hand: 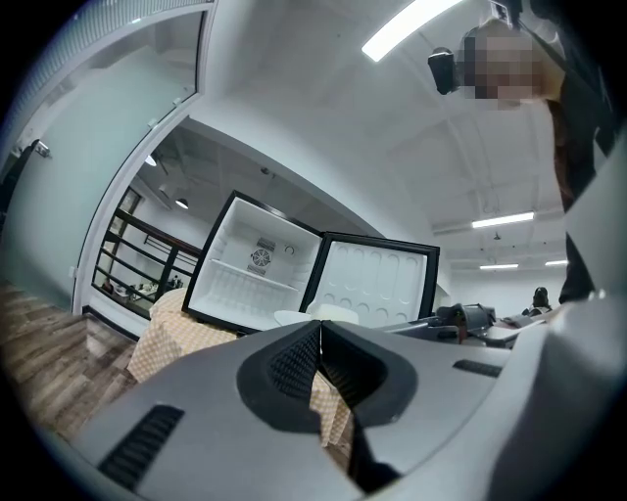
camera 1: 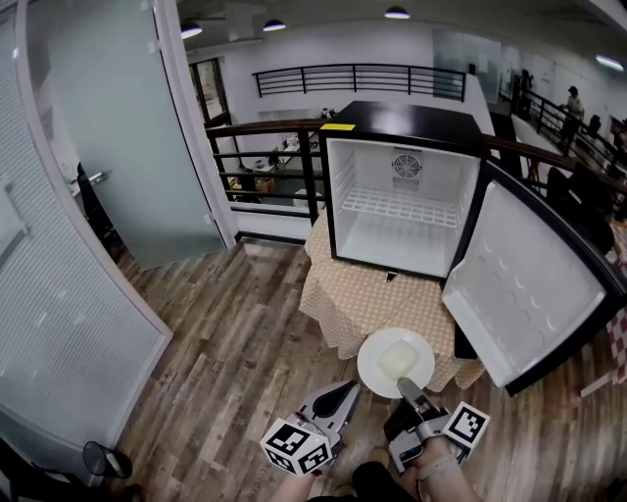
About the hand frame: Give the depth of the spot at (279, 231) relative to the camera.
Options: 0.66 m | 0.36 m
0.66 m
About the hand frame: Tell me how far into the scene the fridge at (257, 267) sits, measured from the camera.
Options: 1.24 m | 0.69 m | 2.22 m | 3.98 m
0.69 m
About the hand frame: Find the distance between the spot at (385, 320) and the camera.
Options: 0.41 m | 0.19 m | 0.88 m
0.41 m
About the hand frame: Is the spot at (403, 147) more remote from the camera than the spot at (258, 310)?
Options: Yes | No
Yes
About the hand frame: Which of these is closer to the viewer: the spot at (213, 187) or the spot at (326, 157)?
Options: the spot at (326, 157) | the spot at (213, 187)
the spot at (326, 157)
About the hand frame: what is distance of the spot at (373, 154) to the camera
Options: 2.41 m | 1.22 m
2.41 m
